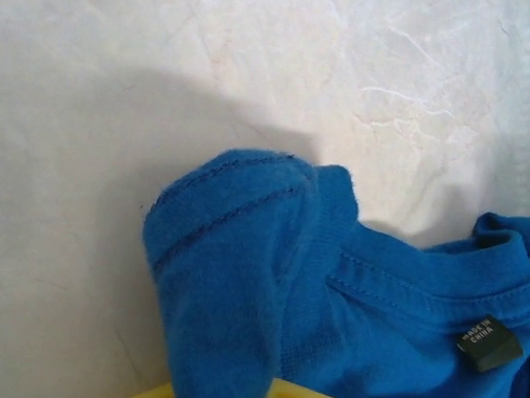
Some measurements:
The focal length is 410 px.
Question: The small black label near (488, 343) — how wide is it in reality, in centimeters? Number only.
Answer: 1.6

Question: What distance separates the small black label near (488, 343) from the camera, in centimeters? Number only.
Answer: 12.4

